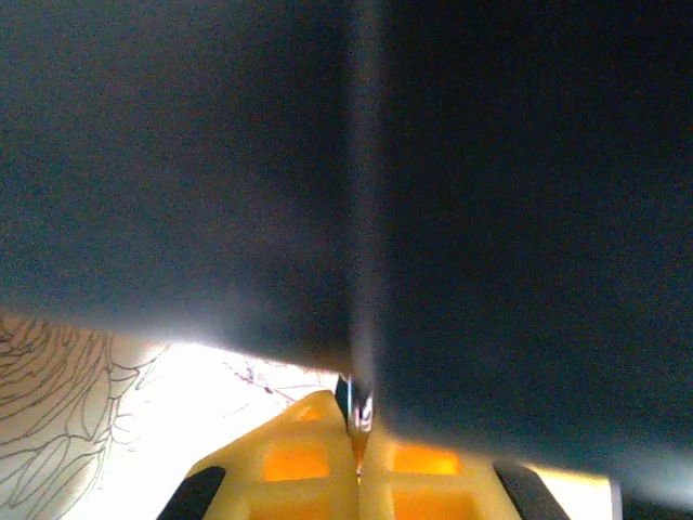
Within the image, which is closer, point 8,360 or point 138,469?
point 8,360

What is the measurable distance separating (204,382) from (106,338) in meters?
0.038

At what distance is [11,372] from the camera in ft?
0.202

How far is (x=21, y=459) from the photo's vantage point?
0.064 m

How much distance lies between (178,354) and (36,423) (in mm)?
35

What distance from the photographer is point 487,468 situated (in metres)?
0.062

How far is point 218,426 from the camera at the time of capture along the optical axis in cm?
11.9

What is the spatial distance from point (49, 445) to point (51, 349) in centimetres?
1.6

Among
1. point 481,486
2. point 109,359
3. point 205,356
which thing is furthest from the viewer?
point 205,356

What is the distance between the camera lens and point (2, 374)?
6.0cm

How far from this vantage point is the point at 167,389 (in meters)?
0.097

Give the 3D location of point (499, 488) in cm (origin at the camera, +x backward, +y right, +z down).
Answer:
(-5.7, 2.0, 3.1)

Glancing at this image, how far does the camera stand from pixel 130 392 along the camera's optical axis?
3.36 inches

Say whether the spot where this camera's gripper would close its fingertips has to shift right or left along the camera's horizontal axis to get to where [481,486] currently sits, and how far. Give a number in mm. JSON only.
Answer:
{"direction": "right", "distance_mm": 16}

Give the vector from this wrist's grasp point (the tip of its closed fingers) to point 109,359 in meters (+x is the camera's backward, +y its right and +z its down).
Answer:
(0.014, -0.048, -0.016)

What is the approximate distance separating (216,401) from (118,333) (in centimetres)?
4.5

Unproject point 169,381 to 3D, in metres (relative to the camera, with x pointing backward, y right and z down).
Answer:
(-0.097, -0.042, 0.028)

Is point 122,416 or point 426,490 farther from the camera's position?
point 122,416

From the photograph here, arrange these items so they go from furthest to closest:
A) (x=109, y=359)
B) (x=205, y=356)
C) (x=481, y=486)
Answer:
1. (x=205, y=356)
2. (x=109, y=359)
3. (x=481, y=486)

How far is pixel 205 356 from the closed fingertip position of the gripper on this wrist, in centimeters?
4.4

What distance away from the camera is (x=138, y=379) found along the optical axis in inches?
3.43

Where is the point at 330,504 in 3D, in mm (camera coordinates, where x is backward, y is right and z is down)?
(-55, -3, 32)

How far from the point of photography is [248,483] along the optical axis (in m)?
0.059
